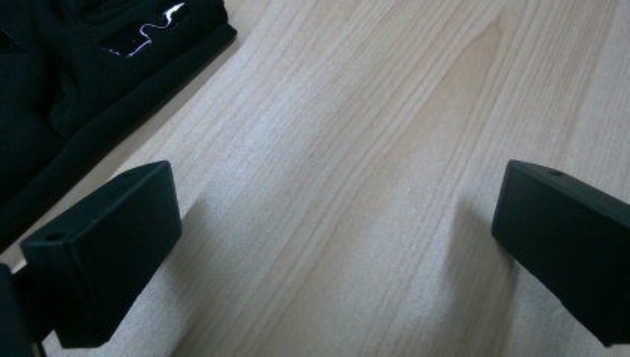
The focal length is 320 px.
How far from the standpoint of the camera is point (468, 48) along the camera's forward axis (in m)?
0.124

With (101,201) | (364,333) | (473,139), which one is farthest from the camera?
(473,139)

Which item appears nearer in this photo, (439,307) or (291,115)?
(439,307)

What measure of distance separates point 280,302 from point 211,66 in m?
0.086

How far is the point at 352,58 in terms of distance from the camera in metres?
0.121

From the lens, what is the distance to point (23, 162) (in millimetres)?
88

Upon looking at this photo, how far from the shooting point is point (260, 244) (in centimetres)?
9.4

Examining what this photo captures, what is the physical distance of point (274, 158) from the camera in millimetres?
104

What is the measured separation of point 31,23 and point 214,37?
6.0cm

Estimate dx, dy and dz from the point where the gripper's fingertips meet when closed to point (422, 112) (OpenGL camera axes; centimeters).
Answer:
(2.7, 2.5, 0.0)

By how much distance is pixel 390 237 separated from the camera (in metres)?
0.095

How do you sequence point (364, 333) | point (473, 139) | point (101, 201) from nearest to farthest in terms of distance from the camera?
point (101, 201) → point (364, 333) → point (473, 139)

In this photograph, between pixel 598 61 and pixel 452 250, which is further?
pixel 598 61

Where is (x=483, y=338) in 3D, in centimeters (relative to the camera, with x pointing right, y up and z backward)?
(4.5, -4.3, -8.5)

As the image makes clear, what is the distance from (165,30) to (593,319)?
136 millimetres

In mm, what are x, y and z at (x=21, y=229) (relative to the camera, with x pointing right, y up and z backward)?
(-84, -15, -91)

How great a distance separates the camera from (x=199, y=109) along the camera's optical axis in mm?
111

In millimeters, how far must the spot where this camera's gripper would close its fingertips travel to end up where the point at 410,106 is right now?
36

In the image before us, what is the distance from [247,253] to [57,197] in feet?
0.197

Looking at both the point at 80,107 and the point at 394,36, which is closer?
the point at 80,107

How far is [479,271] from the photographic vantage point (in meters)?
0.092

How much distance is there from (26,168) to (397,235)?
10.6 centimetres

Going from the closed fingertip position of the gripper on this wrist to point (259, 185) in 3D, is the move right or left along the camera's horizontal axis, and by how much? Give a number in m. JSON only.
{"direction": "left", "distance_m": 0.027}

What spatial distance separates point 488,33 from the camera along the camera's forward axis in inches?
4.99

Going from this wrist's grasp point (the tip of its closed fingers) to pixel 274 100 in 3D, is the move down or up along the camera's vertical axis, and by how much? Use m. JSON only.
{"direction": "up", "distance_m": 0.029}

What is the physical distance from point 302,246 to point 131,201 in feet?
0.153

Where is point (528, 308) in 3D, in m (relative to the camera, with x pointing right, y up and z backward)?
(0.059, -0.036, -0.088)
